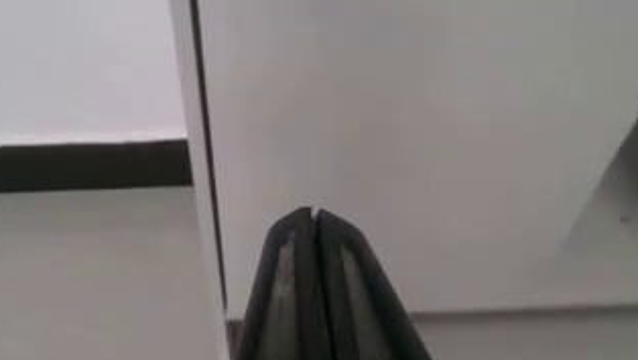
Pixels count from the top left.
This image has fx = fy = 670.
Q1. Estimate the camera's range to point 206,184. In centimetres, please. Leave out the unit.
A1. 37.9

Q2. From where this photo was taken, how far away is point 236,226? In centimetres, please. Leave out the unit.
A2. 41.5

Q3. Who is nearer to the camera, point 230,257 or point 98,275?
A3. point 230,257

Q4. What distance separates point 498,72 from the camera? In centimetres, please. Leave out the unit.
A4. 35.0

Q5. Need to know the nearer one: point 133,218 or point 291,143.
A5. point 291,143

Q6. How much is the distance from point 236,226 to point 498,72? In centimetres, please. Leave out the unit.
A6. 17.6

